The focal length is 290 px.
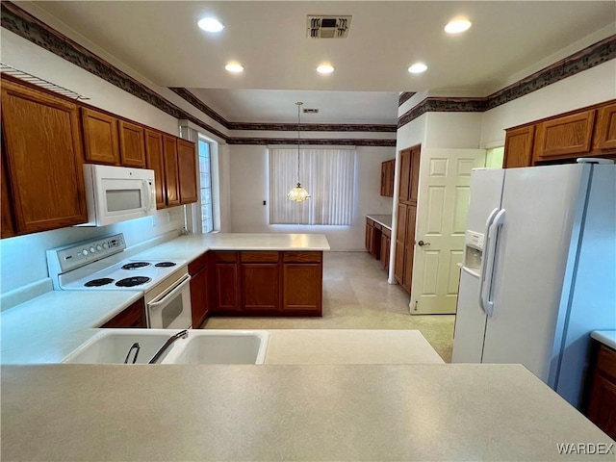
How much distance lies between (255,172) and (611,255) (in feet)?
18.9

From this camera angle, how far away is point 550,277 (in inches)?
61.4

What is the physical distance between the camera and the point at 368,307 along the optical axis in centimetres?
379

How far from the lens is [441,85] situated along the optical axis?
308 centimetres

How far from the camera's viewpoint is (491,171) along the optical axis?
1.99 meters

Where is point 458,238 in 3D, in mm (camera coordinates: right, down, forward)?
(1805, 87, 3449)

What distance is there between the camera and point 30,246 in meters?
1.75

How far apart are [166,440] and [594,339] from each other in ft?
6.86

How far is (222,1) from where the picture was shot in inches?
65.2

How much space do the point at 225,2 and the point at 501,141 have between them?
287 centimetres

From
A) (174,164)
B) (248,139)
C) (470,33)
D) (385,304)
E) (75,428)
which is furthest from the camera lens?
(248,139)

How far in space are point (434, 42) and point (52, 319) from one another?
3.01 m

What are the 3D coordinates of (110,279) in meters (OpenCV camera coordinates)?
(-1.43, 0.35, 2.07)

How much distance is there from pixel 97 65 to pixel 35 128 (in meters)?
1.18

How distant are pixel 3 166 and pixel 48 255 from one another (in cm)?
77

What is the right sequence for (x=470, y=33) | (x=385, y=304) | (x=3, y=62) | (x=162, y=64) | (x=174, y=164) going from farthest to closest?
(x=385, y=304)
(x=174, y=164)
(x=162, y=64)
(x=470, y=33)
(x=3, y=62)

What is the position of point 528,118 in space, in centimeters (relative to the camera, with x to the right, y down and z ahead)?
(201, -102, 262)

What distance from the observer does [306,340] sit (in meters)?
1.34

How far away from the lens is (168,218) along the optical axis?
3584 mm

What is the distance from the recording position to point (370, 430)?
0.59m

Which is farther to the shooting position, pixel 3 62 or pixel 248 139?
pixel 248 139

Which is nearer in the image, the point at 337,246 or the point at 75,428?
the point at 75,428
